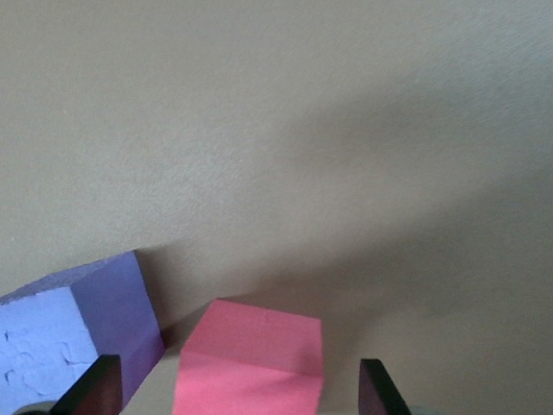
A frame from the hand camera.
1. need to line the fingers up with the purple block at <65, 337>, which way, left or right?
I'd say left.
2. Give the along-axis distance from the fingertip plane to the purple block at <65, 337>.
I'd say 0.8 cm.
3. How far do I need to slide sideways to line up with the red-pink block at <247, 389>?
0.3 cm to the right, roughly.
